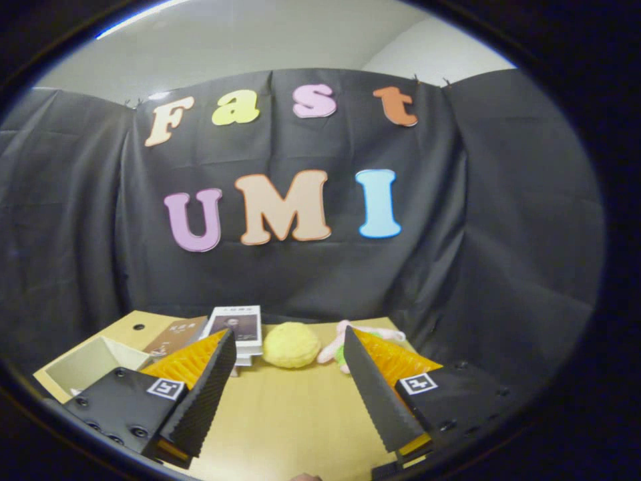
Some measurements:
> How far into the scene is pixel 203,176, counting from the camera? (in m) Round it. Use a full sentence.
In this image, the depth of pixel 203,176 is roughly 0.94 m.
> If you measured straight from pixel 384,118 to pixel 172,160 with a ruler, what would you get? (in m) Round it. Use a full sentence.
The 3D distance between pixel 384,118 and pixel 172,160 comes to 1.17 m.
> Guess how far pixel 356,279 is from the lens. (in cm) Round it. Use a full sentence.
Pixel 356,279 appears at a camera distance of 103 cm.
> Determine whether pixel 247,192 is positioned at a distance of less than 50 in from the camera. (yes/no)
Yes
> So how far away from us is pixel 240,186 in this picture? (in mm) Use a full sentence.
The range from the camera to pixel 240,186 is 953 mm.
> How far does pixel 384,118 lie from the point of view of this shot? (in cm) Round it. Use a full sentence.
Measured from the camera, pixel 384,118 is 96 cm away.
